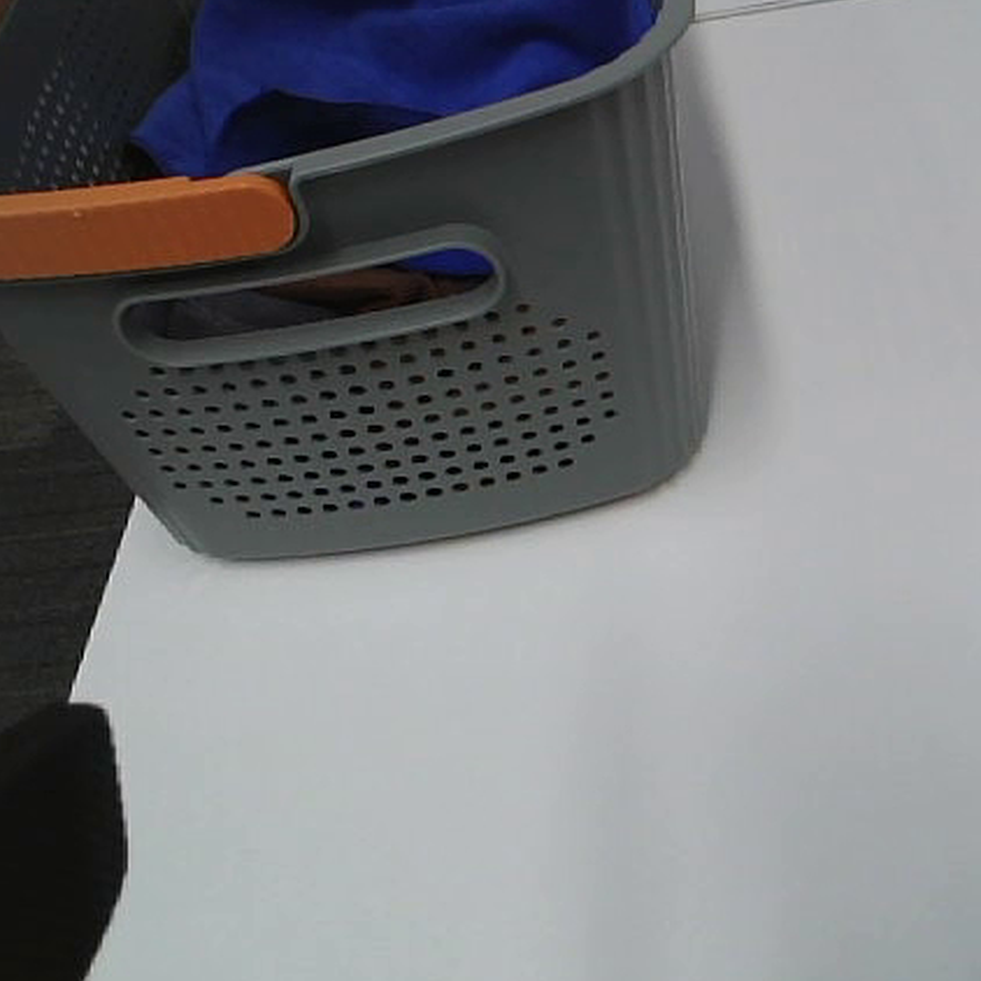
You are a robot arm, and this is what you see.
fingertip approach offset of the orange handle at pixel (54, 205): 22.2 cm.
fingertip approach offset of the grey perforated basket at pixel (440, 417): 28.5 cm.
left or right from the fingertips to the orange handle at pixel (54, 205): Left.
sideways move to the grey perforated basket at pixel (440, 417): 4.2 cm to the left.
